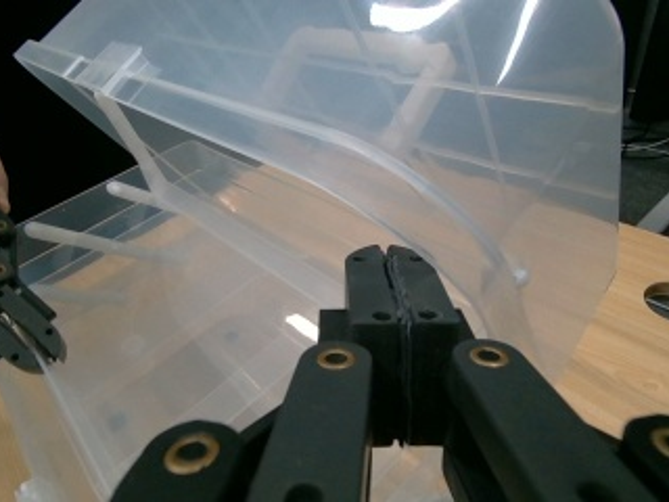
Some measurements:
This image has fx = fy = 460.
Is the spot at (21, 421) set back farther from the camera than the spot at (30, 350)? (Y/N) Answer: Y.
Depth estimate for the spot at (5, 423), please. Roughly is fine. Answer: 0.41 m.
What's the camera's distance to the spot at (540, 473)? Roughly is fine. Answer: 0.05 m.
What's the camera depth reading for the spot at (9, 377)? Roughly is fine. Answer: 0.32 m.
